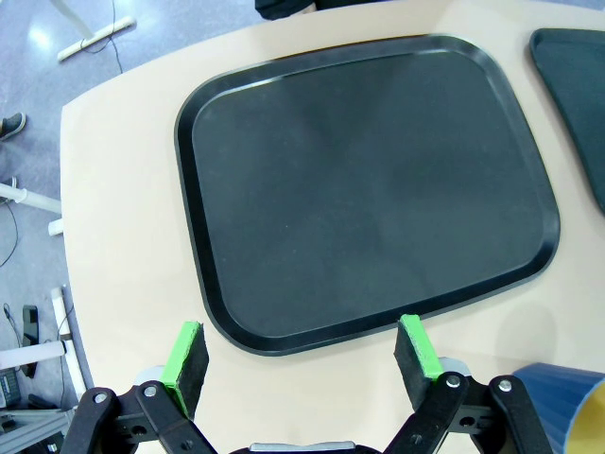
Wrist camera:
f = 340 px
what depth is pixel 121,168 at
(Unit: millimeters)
317mm.
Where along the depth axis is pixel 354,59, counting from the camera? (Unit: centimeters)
31.4cm.
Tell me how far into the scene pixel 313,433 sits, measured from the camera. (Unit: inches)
10.8in.
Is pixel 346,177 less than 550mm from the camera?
Yes.
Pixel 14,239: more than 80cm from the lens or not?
Yes.
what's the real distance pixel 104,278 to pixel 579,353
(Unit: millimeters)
507mm.
